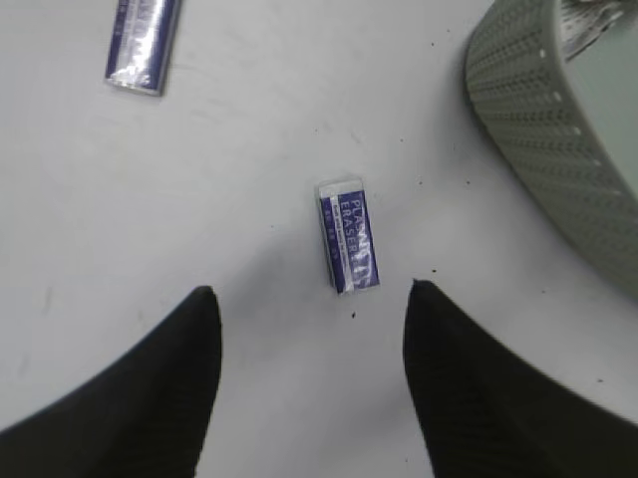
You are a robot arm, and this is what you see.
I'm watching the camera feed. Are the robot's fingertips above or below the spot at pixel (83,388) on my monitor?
In the photo, the robot's fingertips are above the spot at pixel (83,388).
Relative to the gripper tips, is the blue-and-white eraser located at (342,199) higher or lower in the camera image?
In the camera image, the blue-and-white eraser located at (342,199) appears higher than the gripper tips.
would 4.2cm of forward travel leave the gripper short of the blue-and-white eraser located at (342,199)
yes
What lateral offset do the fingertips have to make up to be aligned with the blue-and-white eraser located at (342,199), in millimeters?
It's 13mm to the right.
